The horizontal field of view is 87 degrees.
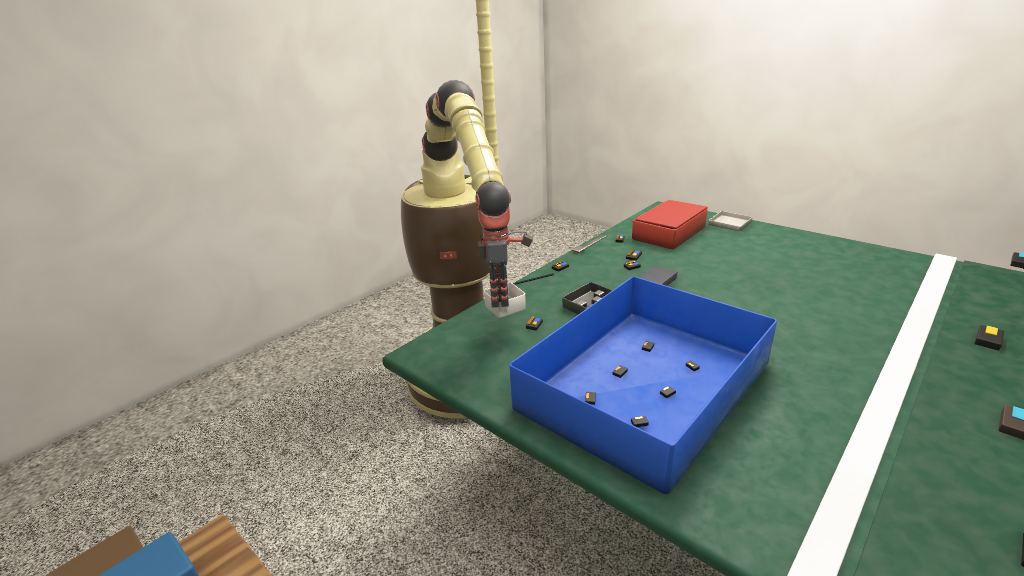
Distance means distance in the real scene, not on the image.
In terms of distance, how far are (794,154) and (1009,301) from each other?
1701mm

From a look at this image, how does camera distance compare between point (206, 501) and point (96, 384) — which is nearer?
point (206, 501)

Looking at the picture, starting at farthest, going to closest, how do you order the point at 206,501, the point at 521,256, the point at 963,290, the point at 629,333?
the point at 521,256, the point at 206,501, the point at 963,290, the point at 629,333

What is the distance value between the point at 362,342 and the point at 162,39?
1.596 meters

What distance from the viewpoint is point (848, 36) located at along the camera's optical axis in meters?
2.677

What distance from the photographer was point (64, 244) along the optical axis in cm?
213.1

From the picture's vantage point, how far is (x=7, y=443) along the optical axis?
2.174 meters

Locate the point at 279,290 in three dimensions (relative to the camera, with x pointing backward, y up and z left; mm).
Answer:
(-2874, -13, 1245)

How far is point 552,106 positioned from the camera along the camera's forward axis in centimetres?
403.2

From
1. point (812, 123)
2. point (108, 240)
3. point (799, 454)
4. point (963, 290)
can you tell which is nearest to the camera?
point (799, 454)

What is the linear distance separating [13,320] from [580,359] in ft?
7.271

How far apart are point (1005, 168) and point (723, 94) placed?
137.8 centimetres

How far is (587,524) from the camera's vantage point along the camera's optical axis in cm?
180.3

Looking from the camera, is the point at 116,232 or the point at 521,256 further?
the point at 521,256

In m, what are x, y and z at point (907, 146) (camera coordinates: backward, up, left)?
(-2.688, 0.709, -1.981)

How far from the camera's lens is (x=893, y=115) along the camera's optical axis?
267.8 cm

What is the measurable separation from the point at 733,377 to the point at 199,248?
2.403m

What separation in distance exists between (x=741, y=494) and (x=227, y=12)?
2.651 metres

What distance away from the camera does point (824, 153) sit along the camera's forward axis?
9.664 ft

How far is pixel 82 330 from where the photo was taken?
2.257 m

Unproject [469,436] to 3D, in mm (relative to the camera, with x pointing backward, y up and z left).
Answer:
(-2199, -608, 174)

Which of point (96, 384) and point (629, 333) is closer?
point (629, 333)

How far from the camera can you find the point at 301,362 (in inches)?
107.38
